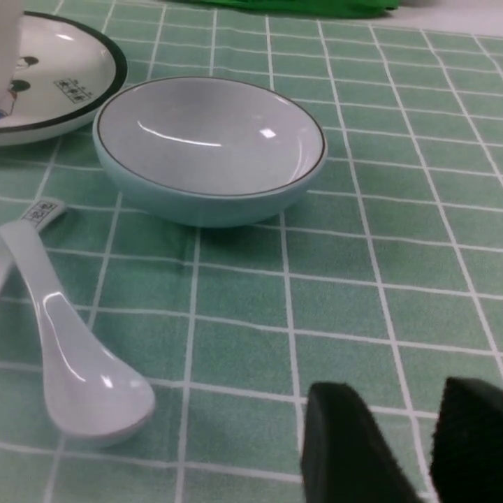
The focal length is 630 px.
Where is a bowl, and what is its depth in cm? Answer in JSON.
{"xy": [212, 145], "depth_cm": 42.2}
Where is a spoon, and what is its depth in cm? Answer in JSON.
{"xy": [97, 392], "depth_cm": 25.3}
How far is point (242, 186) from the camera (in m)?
0.39
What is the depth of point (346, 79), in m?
0.51
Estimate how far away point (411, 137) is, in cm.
44.7
